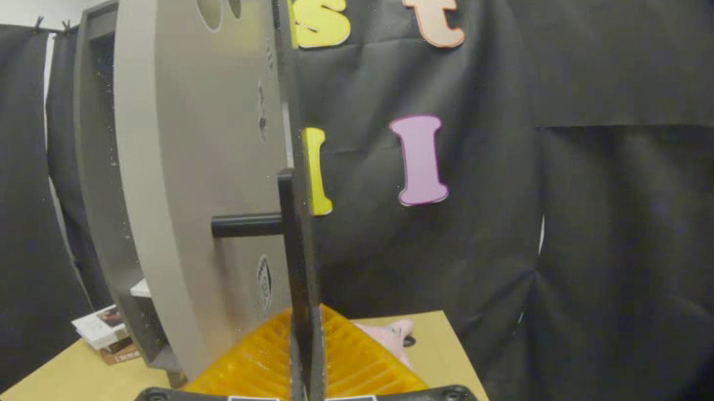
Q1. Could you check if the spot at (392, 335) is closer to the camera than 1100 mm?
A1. Yes.

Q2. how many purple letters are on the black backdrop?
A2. just one

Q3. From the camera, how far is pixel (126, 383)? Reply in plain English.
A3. Maybe 492 mm.

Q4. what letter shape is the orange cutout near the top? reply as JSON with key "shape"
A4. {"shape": "lowercase t"}

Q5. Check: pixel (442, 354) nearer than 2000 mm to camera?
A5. Yes.

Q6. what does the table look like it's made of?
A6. It looks like light wood or a wood laminate.

